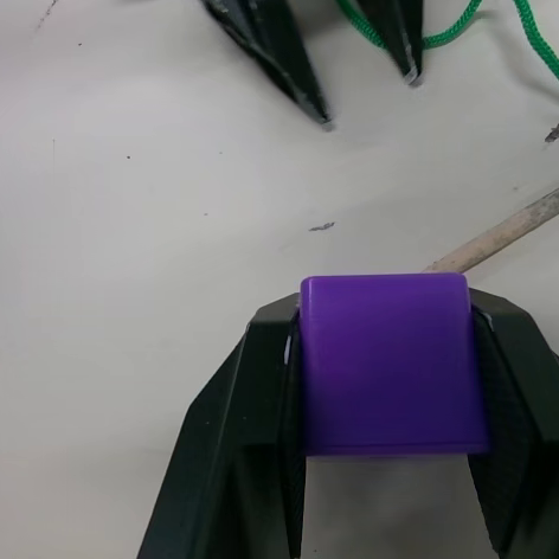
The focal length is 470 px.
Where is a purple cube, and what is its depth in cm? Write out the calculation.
Pixel: (386, 360)
Endpoints: (390, 275), (396, 455)
Size in the image = √((396 − 390)² + (455 − 275)²) = 180 px
Actual size ≈ 2.9 cm
Depth = focal length × actual size / size in the image = 470 × 2.9 / 180 = 7.6 cm
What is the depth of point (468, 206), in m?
0.106
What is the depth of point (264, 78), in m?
0.122
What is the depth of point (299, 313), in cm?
8.2
